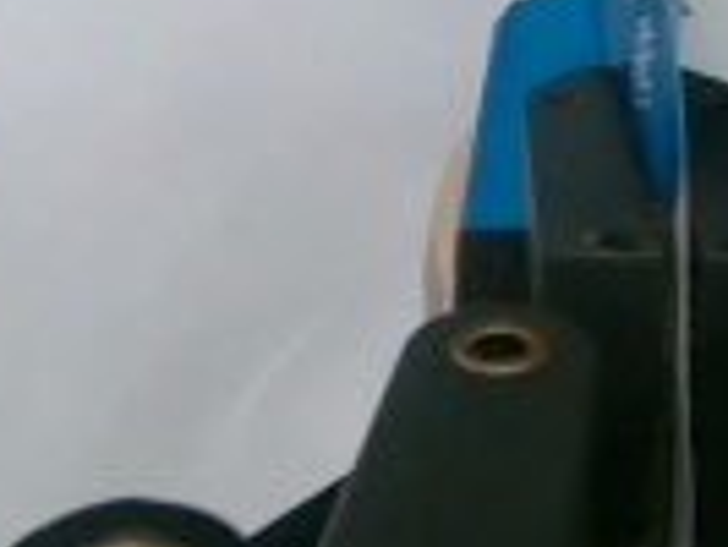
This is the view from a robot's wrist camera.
Relative to the camera, the spot at (145,412) sits at a depth of 285 mm.
Relative to the camera, the spot at (604,336) sits at a depth of 85 mm.
Relative to the camera, the spot at (243,418) sits at a depth of 284 mm.
